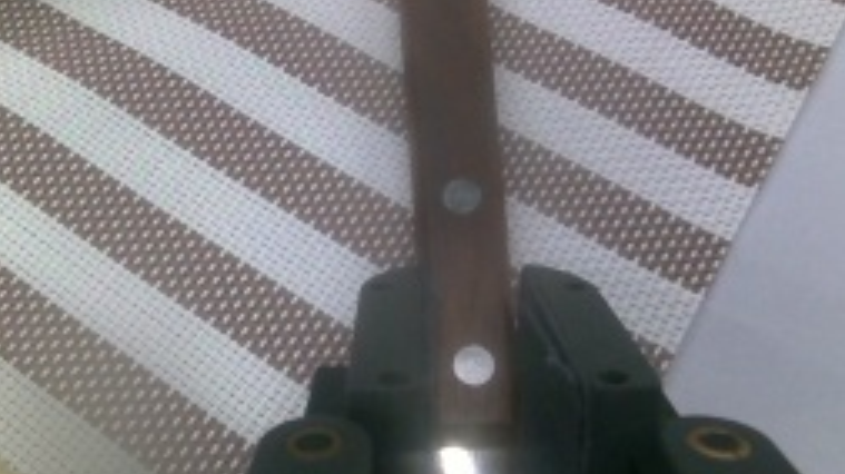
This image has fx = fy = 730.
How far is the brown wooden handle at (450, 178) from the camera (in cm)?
9.7
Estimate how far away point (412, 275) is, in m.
0.09
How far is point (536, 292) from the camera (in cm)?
8.5
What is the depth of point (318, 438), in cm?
6.9
